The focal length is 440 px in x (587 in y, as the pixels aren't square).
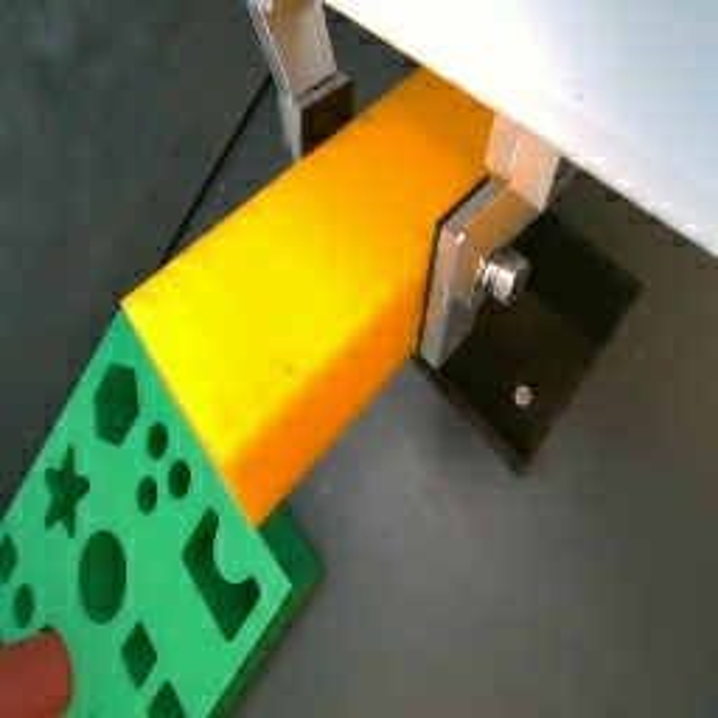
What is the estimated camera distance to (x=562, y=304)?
0.28 m

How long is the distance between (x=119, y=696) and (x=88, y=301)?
0.836 ft

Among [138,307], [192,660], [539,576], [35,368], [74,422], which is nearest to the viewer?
[138,307]

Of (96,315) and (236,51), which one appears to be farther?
(96,315)

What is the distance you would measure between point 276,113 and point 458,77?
14.00 inches

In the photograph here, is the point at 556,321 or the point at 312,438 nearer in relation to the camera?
the point at 312,438

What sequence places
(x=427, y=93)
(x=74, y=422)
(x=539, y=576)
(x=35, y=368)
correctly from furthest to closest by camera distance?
(x=35, y=368) > (x=74, y=422) > (x=539, y=576) > (x=427, y=93)

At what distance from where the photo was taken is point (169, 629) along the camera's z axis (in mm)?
312

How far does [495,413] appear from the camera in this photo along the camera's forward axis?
0.955 feet

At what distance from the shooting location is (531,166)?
103 mm

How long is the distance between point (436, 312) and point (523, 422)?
0.18 m

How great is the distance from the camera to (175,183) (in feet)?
1.31

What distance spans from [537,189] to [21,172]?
1.383ft

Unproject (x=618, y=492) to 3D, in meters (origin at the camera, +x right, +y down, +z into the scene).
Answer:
(0.164, 0.060, 0.267)

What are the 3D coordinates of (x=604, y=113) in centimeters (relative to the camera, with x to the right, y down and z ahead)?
(3.6, -2.6, 6.1)

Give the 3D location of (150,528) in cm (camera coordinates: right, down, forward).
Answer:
(-15.1, 9.4, 32.9)

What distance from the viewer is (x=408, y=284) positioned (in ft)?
0.40

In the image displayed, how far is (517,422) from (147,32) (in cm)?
37.0

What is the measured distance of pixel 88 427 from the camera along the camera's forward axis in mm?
365

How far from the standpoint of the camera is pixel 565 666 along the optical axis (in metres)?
0.27

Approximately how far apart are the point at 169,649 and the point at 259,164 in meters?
0.30

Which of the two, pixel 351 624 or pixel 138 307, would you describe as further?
pixel 351 624

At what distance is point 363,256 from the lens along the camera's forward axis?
12.2 centimetres
